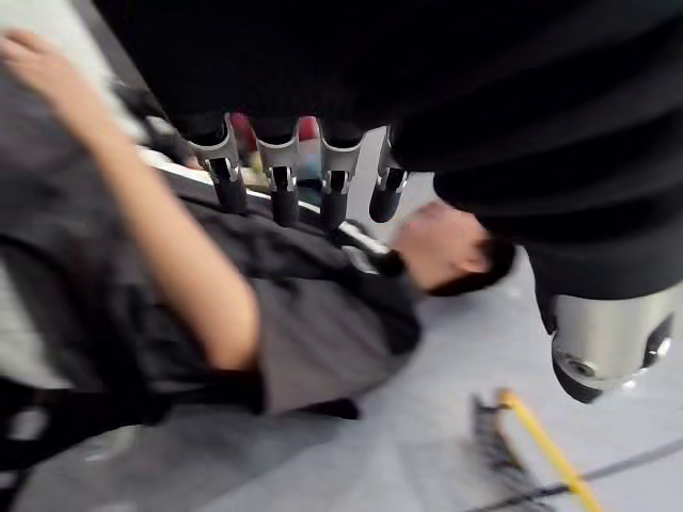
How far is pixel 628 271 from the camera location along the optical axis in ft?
0.414

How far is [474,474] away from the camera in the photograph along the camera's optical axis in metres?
0.497

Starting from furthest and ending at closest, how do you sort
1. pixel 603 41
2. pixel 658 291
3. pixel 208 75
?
pixel 658 291 → pixel 208 75 → pixel 603 41

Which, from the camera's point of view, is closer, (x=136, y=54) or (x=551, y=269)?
(x=136, y=54)

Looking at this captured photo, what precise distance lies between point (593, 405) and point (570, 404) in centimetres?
3.2

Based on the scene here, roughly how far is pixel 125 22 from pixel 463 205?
0.103 m

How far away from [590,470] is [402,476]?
0.884 ft

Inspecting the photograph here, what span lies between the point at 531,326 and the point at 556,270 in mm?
627

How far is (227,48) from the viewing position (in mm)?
70

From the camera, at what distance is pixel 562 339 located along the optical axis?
0.588 ft

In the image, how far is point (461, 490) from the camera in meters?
0.484

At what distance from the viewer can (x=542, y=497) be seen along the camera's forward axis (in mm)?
452

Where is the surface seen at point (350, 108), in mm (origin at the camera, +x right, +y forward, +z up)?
(0, 79, 39)

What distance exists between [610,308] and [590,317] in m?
0.010

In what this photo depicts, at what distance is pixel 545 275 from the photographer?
152 mm

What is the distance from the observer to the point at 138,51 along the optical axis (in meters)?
0.073

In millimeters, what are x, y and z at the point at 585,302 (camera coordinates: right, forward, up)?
(111, 153, -16)

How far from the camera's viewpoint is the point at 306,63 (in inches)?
2.81

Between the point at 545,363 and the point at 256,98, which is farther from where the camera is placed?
the point at 545,363

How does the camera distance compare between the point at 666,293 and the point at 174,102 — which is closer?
the point at 174,102

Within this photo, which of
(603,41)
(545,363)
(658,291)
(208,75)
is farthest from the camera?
(545,363)

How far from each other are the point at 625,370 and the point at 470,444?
434mm

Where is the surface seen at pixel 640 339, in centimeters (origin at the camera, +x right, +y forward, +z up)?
(14.2, 15.7, -3.5)
